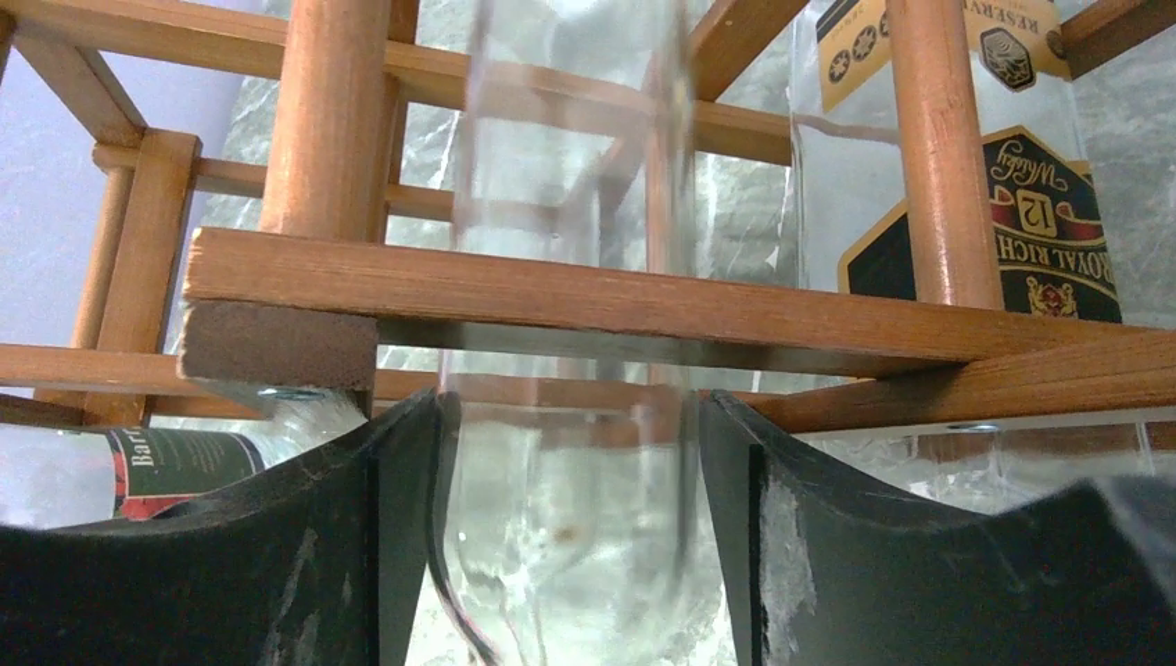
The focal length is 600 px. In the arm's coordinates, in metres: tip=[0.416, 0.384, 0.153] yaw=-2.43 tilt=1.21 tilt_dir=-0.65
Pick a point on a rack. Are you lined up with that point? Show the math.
Rack: pixel (300, 290)
Where the gripper would land if it went straight down: (575, 405)
Gap right in the image ≈ 0.016 m, ignoring height (the point only appears left of the landing spot because of the viewpoint)
Gap up in the image ≈ -0.001 m
Image right, in the arm's axes = (cos(yaw), sin(yaw)) = (cos(-2.43), sin(-2.43)) = (-0.757, -0.653)
Image up, in the arm's axes = (-sin(yaw), cos(yaw)) = (0.653, -0.757)
Move = gap right × image right + gap up × image up = 0.016 × (-0.757, -0.653) + (-0.001) × (0.653, -0.757) = (-0.013, -0.010) m
New position = tip + move = (0.416, 0.384) + (-0.013, -0.010) = (0.403, 0.374) m
Length of the move = √((-0.013)² + (-0.010)²) = 0.016 m
Lined up (within 0.02 m)? 0.016 < 0.02, so yes
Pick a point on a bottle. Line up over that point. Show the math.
Bottle: pixel (88, 475)
Where the gripper would land if it went straight down: (575, 405)
Gap right in the image ≈ -0.286 m
Gap up in the image ≈ -0.011 m
Image right, in the arm's axes = (cos(yaw), sin(yaw)) = (cos(-2.43), sin(-2.43)) = (-0.757, -0.653)
Image up, in the arm's axes = (-sin(yaw), cos(yaw)) = (0.653, -0.757)
Move = gap right × image right + gap up × image up = -0.286 × (-0.757, -0.653) + (-0.011) × (0.653, -0.757) = (0.209, 0.195) m
New position = tip + move = (0.416, 0.384) + (0.209, 0.195) = (0.625, 0.579) m
Length of the move = √(0.209² + 0.195²) = 0.286 m
Lined up already (within 0.02 m)? 0.286 ≥ 0.02, so no
